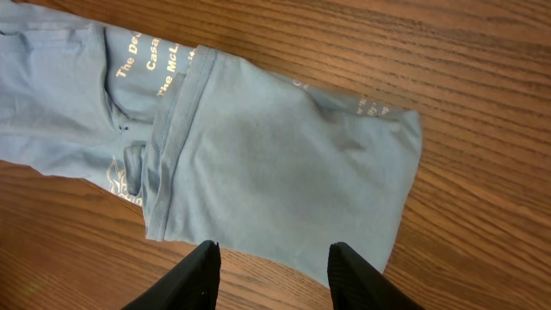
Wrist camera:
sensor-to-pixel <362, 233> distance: 239 mm
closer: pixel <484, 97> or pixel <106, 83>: pixel <484, 97>
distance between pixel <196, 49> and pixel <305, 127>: 113 mm
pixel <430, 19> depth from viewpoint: 209 mm
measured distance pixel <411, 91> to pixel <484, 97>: 53 mm
